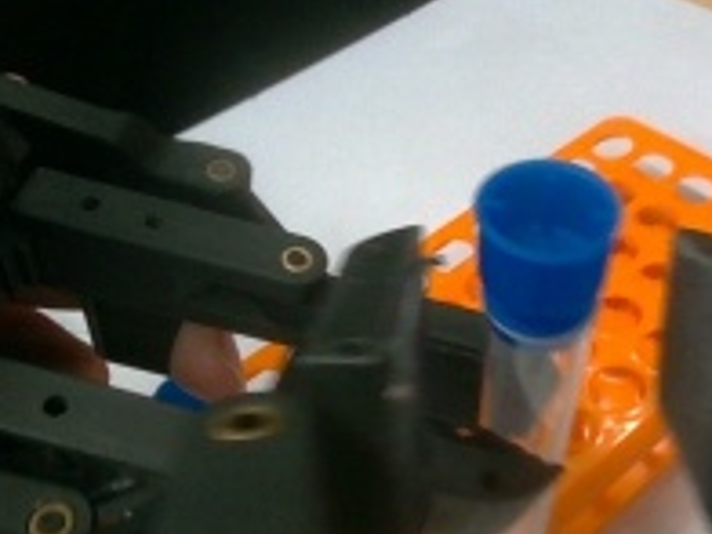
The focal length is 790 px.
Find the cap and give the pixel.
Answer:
(543, 245)

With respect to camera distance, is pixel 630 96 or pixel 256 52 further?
pixel 256 52

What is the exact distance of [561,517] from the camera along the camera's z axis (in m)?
0.232

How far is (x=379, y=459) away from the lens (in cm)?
7.6

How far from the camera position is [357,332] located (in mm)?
78

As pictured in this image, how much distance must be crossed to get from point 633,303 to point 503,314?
19.1 centimetres

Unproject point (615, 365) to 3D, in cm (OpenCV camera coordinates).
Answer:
(8.7, 3.3, 25.5)

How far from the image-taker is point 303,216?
43.0 centimetres

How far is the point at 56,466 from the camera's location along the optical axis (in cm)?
11.2

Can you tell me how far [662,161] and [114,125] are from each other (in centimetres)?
28.0

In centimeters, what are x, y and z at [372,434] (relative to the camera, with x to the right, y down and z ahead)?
(0.2, 1.6, 7.5)

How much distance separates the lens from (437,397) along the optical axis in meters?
0.139

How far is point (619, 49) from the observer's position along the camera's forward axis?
46.0cm

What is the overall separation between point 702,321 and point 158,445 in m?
0.072

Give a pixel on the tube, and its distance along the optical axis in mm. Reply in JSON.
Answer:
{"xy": [524, 434], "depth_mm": 114}

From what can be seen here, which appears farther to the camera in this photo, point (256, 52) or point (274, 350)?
point (256, 52)

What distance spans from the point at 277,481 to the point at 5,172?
3.60 inches

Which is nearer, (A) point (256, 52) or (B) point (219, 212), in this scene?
(B) point (219, 212)

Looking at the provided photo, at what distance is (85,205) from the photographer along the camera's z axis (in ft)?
0.446
